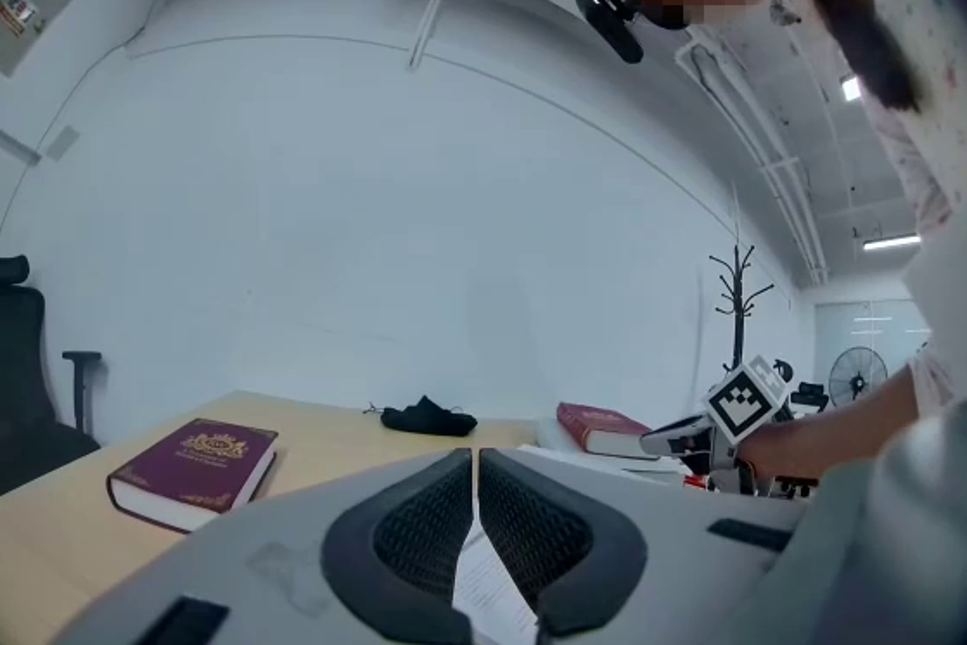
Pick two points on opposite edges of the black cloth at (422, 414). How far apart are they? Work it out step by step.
Physical size: about 25.2 cm
Opposite edges: (383, 411), (474, 419)
Size in pixels = sqrt((474 - 383)^2 + (419 - 411)^2) = 91 px
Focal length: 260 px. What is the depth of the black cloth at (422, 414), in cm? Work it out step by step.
Depth = focal length * physical size / size in pixels = 260 * 25.2 / 91 = 72.0 cm
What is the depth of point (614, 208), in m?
1.04
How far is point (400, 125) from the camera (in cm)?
75.8
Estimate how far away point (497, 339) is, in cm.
85.2
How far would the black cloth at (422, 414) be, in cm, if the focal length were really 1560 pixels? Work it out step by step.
Depth = focal length * physical size / size in pixels = 1560 * 25.2 / 91 = 432.0 cm
